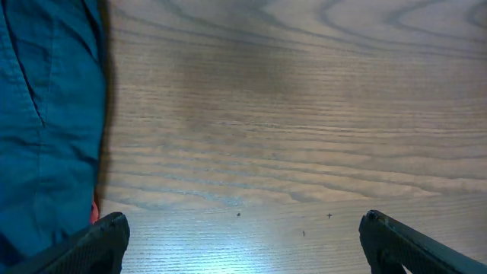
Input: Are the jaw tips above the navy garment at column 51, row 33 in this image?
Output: No.
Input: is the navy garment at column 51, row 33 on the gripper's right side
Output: no
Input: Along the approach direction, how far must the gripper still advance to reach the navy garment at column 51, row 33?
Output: Roughly 18.0 centimetres ahead of the tips.
